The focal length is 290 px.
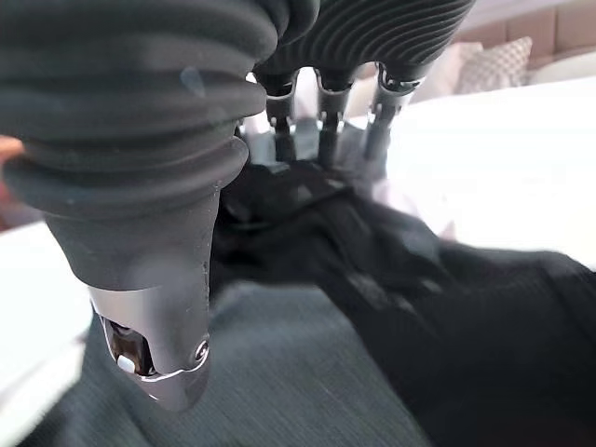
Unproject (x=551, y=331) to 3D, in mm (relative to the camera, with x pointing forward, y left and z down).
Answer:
(103, -94, 33)

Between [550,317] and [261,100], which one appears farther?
[550,317]

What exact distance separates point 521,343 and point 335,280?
0.075 meters

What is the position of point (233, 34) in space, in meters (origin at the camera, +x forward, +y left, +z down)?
(0.048, 0.008, -0.033)

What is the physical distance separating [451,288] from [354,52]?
10.7 centimetres

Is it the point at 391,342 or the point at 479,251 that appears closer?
the point at 391,342

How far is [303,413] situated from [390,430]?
3.0 centimetres

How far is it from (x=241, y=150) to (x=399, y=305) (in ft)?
0.336

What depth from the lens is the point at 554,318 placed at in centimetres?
10.3

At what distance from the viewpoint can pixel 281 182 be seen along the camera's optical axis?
15.6 centimetres

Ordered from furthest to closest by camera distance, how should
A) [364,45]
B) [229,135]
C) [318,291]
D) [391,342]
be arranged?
1. [318,291]
2. [391,342]
3. [364,45]
4. [229,135]

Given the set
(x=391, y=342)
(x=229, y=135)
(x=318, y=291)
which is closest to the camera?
(x=229, y=135)

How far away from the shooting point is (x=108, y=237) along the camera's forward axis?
0.056m

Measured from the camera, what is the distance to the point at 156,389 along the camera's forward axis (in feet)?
0.238

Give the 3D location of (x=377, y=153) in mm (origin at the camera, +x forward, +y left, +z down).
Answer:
(143, -45, -41)

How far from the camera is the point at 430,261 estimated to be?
0.142 metres

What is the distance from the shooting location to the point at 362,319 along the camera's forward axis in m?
0.122

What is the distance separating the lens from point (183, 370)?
0.073 m

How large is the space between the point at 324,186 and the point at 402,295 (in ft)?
0.216

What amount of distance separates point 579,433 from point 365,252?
0.098 m

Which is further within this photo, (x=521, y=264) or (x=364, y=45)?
(x=521, y=264)

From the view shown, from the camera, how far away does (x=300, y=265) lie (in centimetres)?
15.4

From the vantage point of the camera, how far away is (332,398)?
0.100 meters
